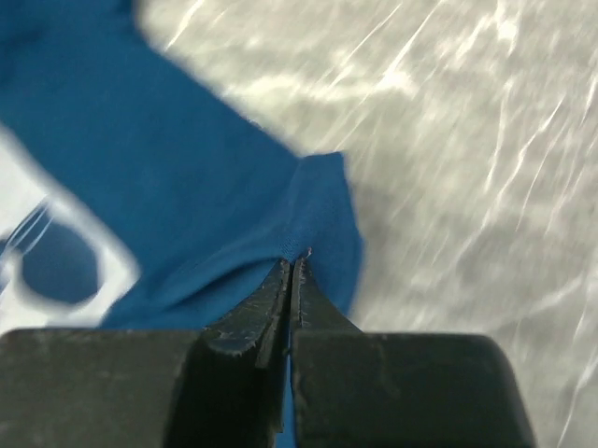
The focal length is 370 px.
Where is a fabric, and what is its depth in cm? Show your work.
Position in the image: (204, 200)
Edge pixels: (35, 164), (342, 164)
Apparent span = 342 − 35 = 307 px
Physical span ≈ 20.2 cm
Depth = focal length × physical span / apparent span = 370 × 20.2 / 307 = 24.3 cm
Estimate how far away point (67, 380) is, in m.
0.031
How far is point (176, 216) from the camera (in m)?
0.235
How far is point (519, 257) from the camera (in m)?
0.225
